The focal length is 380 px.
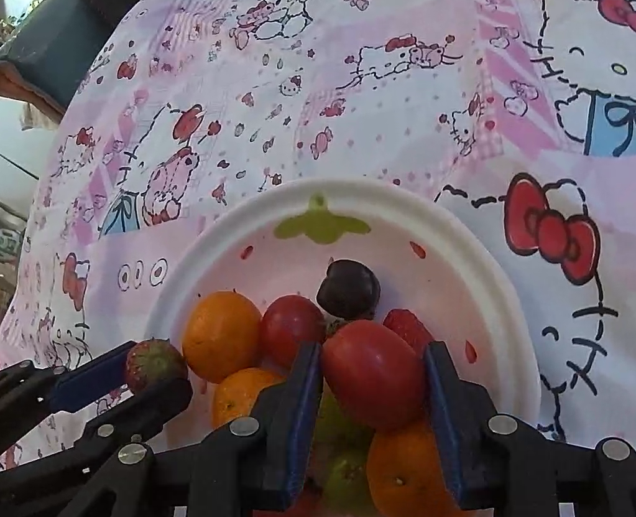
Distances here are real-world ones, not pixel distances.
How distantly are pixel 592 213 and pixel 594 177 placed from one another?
1.7cm

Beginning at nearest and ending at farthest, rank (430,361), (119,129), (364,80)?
1. (430,361)
2. (364,80)
3. (119,129)

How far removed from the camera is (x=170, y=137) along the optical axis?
0.957 feet

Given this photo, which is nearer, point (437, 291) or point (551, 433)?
point (551, 433)

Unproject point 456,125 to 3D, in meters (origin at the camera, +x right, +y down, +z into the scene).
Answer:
(0.066, -0.065, 0.169)

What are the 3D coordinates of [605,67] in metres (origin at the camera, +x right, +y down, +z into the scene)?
(0.141, -0.098, 0.134)

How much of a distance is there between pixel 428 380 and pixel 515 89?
0.138 metres

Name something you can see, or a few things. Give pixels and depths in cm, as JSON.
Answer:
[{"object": "red tomato", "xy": [373, 372], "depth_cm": 10.8}, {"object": "plate", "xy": [486, 267], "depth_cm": 13.2}]

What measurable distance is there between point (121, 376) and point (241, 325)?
0.236 ft

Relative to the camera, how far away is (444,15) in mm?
208

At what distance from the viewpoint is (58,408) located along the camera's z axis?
0.460 ft

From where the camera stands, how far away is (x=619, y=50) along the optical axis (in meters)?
0.132

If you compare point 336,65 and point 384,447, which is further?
point 336,65

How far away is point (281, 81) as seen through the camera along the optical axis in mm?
253

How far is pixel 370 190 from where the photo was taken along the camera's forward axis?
0.170 meters

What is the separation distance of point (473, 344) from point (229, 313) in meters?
0.106

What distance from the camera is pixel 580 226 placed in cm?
11.9

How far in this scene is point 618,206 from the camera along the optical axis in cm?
11.3
